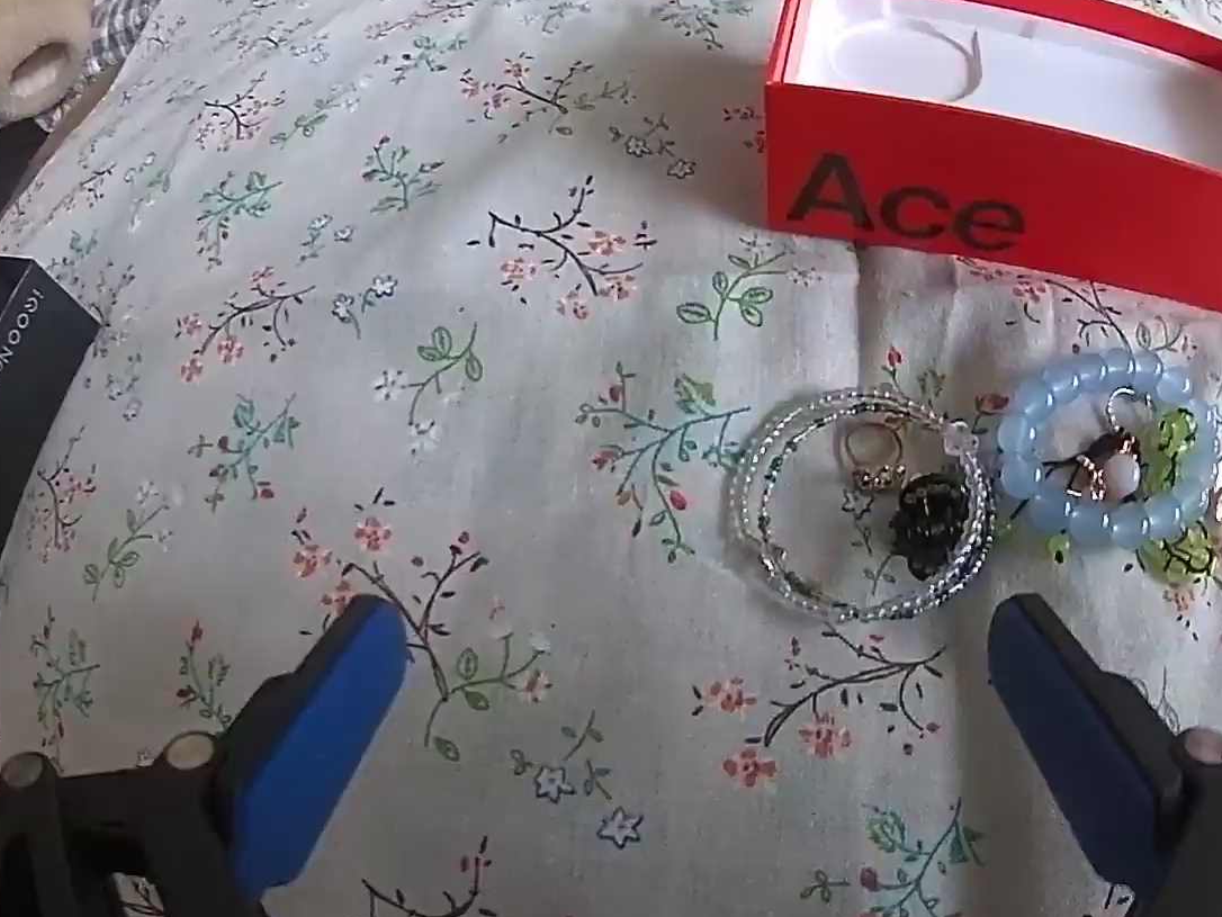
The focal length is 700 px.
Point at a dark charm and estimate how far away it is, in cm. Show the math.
Pixel: (936, 503)
Endpoints: (908, 568), (947, 471)
Size in the image = √((947 - 908)² + (568 - 471)²) = 105 px
Physical size ≈ 2.5 cm
Depth = focal length × physical size / size in the image = 700 × 2.5 / 105 = 16.7 cm
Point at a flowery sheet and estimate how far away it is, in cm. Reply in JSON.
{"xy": [405, 214], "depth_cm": 21.8}
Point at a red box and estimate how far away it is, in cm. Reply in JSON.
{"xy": [862, 163], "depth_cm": 17.9}
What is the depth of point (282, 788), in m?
0.061
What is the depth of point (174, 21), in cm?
38.0
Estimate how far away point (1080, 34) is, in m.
0.193
